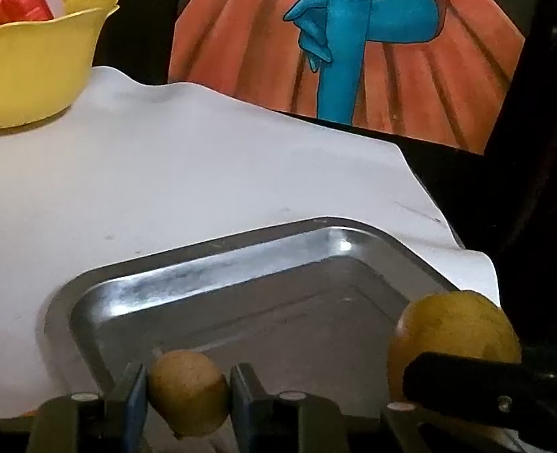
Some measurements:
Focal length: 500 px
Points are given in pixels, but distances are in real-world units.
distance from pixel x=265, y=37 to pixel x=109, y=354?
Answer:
about 627 mm
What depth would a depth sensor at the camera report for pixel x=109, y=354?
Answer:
about 194 mm
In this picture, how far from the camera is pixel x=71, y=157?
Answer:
about 330 mm
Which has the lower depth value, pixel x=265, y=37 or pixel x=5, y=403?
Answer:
pixel x=5, y=403
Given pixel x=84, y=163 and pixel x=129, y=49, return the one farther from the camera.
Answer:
pixel x=129, y=49
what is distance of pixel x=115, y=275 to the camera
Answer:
about 216 mm
